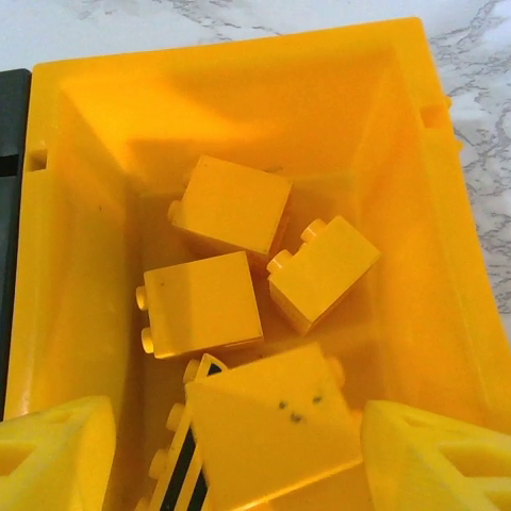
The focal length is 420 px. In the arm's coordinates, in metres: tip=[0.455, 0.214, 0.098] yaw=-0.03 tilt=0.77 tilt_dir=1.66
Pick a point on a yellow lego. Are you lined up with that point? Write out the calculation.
Yellow lego: pixel (279, 426)
Spot straight below the gripper: (250, 417)
Gap right in the image ≈ 0.009 m
Gap up in the image ≈ -0.003 m
Image right, in the arm's axes = (cos(yaw), sin(yaw)) = (cos(-0.03), sin(-0.03)) = (1.000, -0.030)
Image up, in the arm's axes = (-sin(yaw), cos(yaw)) = (0.030, 1.000)
Move = gap right × image right + gap up × image up = 0.009 × (1.000, -0.030) + (-0.003) × (0.030, 1.000) = (0.009, -0.003) m
Goal = tip + move = (0.455, 0.214) + (0.009, -0.003) = (0.464, 0.211) m
Distance to move = √(0.009² + (-0.003)²) = 0.009 m
Lined up (within 0.02 m)? 0.009 < 0.02, so yes
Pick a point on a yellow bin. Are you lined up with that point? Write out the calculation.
Yellow bin: pixel (428, 213)
Spot straight below the gripper: (250, 417)
Gap right in the image ≈ 0.050 m
Gap up in the image ≈ 0.052 m
Image right, in the arm's axes = (cos(yaw), sin(yaw)) = (cos(-0.03), sin(-0.03)) = (1.000, -0.030)
Image up, in the arm's axes = (-sin(yaw), cos(yaw)) = (0.030, 1.000)
Move = gap right × image right + gap up × image up = 0.050 × (1.000, -0.030) + 0.052 × (0.030, 1.000) = (0.052, 0.050) m
Goal = tip + move = (0.455, 0.214) + (0.052, 0.050) = (0.507, 0.264) m
Distance to move = √(0.052² + 0.050²) = 0.072 m
Lined up (within 0.02 m)? 0.072 ≥ 0.02, so no
